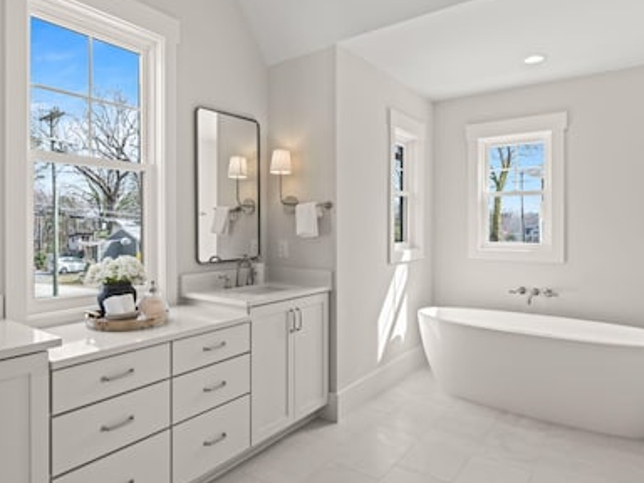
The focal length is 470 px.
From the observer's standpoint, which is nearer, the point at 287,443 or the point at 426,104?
the point at 287,443

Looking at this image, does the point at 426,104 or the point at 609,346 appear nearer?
the point at 609,346

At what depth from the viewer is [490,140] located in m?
4.50

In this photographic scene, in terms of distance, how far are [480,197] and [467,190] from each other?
13 cm

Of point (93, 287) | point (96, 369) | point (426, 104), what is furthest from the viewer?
point (426, 104)

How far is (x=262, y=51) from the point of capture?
346 cm

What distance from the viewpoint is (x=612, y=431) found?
10.6 feet

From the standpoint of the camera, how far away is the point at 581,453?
2.98m

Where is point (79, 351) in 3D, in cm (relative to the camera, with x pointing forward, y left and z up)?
(173, 95, -43)

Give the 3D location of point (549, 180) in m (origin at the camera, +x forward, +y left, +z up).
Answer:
(4.26, -1.87, 0.53)

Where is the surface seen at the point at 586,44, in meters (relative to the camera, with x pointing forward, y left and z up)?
(3.36, -1.72, 1.32)

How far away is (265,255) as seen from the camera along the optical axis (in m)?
3.56

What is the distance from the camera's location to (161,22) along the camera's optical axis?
8.65ft

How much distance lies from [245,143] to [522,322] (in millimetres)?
2715

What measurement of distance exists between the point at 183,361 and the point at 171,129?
1409 millimetres

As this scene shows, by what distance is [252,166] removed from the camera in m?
3.37

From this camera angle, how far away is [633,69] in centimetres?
385

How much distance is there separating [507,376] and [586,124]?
211cm

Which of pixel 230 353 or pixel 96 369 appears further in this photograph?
pixel 230 353

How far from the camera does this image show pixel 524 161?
4.42m

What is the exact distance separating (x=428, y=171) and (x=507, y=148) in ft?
2.29

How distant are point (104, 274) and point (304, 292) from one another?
1.27m

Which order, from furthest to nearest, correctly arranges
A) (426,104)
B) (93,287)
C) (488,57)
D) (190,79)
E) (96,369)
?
(426,104) → (488,57) → (190,79) → (93,287) → (96,369)
